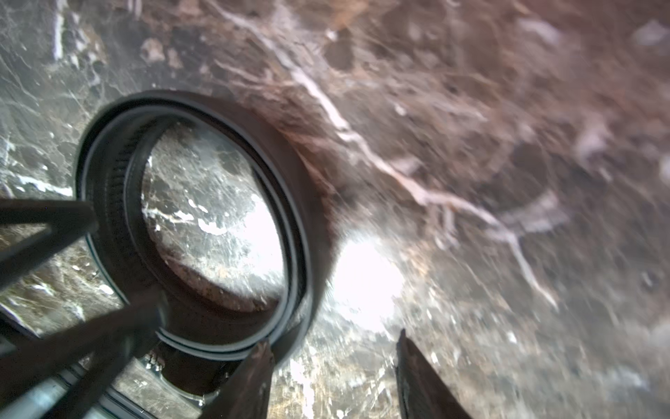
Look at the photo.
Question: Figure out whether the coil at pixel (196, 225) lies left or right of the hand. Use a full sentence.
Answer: Relative to my fingers, the coil at pixel (196, 225) is on my left.

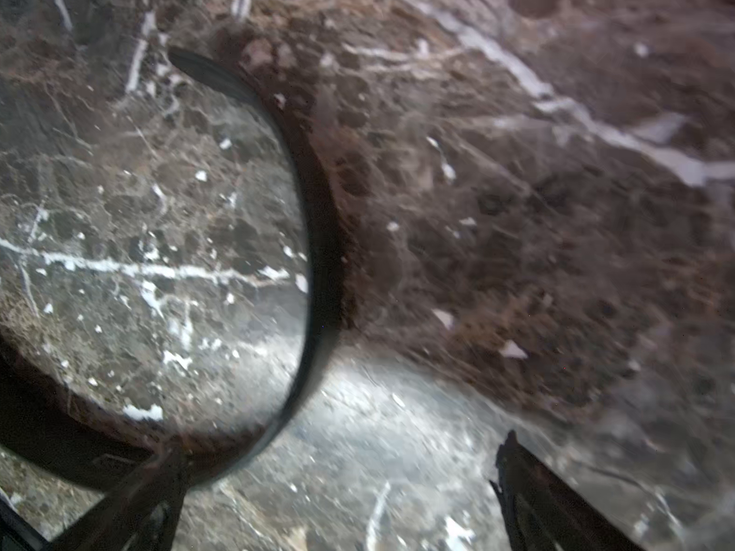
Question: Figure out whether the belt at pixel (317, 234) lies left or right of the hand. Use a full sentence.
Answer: Relative to my fingers, the belt at pixel (317, 234) is on my left.

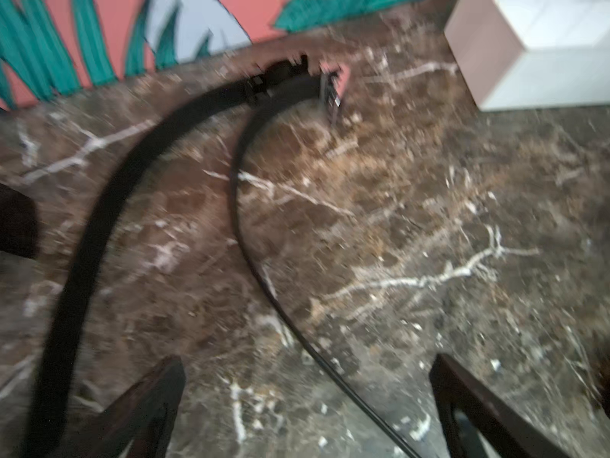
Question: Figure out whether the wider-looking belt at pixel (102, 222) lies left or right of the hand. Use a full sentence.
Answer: Relative to my fingers, the wider-looking belt at pixel (102, 222) is on my left.

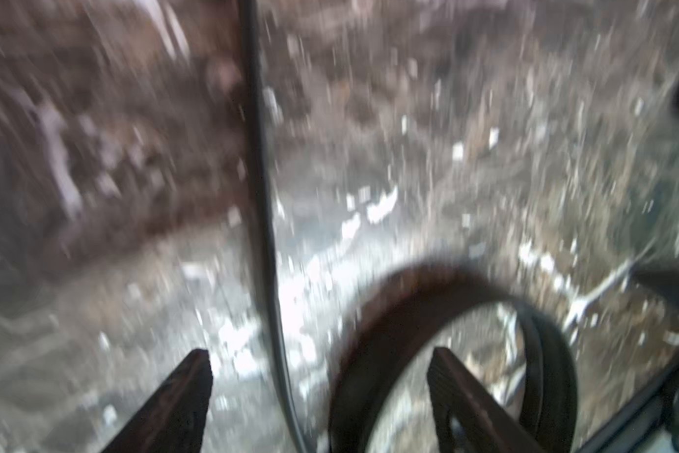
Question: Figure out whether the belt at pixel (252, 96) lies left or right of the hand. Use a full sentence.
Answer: Relative to my fingers, the belt at pixel (252, 96) is on my left.

